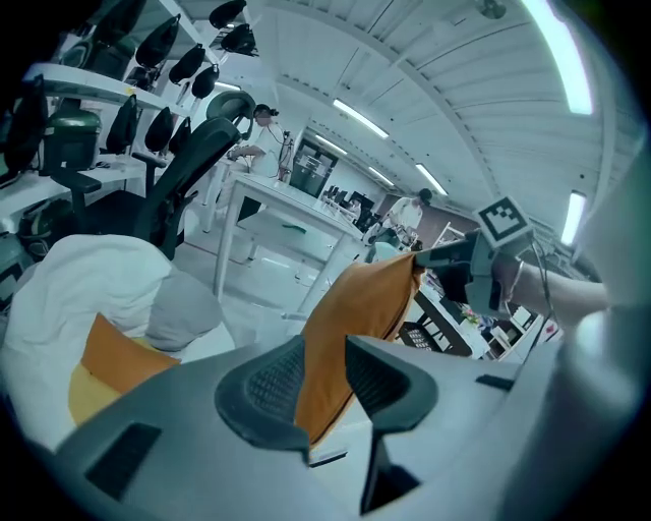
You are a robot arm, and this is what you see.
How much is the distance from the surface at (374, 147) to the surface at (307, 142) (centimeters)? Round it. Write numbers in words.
Two hundred forty centimetres
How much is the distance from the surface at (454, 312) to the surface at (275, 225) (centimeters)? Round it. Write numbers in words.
One hundred twenty-nine centimetres
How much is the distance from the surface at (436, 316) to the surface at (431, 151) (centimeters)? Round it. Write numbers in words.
Three hundred seventy-three centimetres
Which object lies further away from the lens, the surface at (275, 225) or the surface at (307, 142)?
The surface at (307, 142)
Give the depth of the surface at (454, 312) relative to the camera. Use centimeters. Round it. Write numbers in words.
Eighty-four centimetres
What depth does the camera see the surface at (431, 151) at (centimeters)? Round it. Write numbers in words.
Two hundred fifty-seven centimetres
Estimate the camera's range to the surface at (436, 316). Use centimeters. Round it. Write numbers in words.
Seventy-four centimetres
